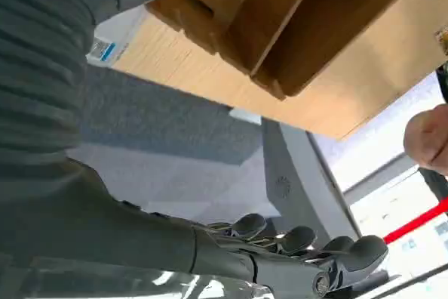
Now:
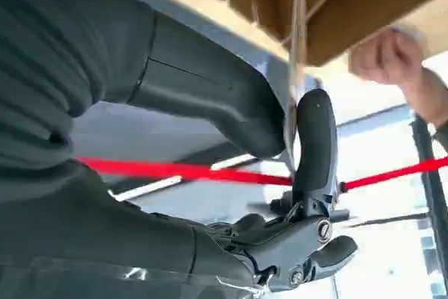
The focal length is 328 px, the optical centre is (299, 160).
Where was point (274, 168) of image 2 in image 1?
hidden
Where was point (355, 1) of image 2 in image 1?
[324, 3]
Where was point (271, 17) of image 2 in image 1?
[239, 47]
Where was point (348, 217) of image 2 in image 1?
[387, 278]
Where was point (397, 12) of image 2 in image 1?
out of view
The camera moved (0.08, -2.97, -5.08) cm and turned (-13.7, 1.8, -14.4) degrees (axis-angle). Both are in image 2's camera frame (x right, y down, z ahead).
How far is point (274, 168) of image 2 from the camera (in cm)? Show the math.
Same point in image 1: hidden, so can't triangulate
Depth: about 290.8 cm
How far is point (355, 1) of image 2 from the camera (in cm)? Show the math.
Same point in image 1: (324, 3)
Lens distortion: small
Without the rotation = (324, 3) rotated by (13.7, -1.8, 14.4) degrees = (372, -94)
Disparity in y = -94 - 1 = -95 px
Pixels from centre = -94 - 160 = -254 px
Depth = (focal length * move down - pixels from centre * move ahead) / disparity = (328 * (-2.97) - (-254) * (-5.08)) / (-95) = (-974.16 - 1290.32) / (-95) = -2264.48 / (-95) = 23.8 cm
